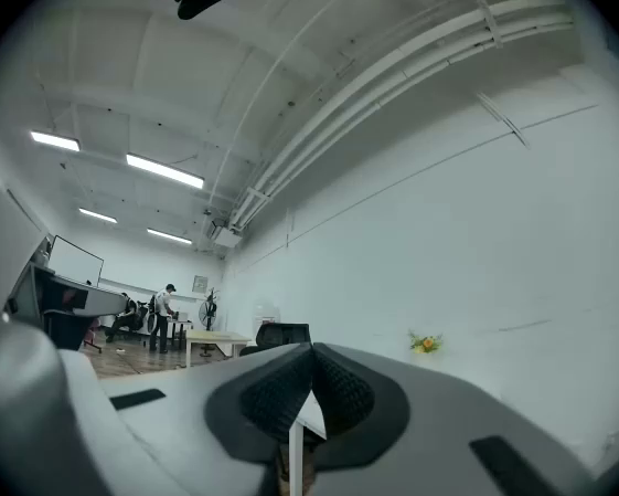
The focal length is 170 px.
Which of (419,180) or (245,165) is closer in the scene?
(419,180)

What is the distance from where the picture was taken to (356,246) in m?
1.35

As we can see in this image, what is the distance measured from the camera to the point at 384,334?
947 millimetres

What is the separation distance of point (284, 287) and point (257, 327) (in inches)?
23.31

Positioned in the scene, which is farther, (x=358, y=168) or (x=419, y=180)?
(x=358, y=168)

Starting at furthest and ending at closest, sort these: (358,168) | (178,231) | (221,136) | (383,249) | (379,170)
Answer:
(178,231) > (221,136) > (358,168) > (379,170) > (383,249)

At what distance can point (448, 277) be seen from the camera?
0.76m

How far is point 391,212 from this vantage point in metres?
1.19

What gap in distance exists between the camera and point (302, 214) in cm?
221.7

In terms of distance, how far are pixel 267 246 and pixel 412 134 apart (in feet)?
8.38

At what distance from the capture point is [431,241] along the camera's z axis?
890mm

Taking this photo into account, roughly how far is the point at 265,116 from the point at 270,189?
3.937 feet

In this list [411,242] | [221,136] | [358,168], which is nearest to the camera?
[411,242]

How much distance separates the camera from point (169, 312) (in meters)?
3.04

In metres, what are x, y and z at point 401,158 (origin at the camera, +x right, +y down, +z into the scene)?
(0.771, -0.767, 1.224)

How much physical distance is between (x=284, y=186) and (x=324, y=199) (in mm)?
612

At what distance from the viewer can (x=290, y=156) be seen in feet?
6.10

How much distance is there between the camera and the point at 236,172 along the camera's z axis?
302.5 centimetres

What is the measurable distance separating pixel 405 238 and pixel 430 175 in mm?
506

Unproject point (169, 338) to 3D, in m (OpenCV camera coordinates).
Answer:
(-4.112, 2.582, 3.610)

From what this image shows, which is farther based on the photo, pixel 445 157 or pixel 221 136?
pixel 221 136

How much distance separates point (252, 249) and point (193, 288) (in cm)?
325.8

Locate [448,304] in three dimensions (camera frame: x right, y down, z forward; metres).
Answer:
(0.753, 0.296, 0.713)
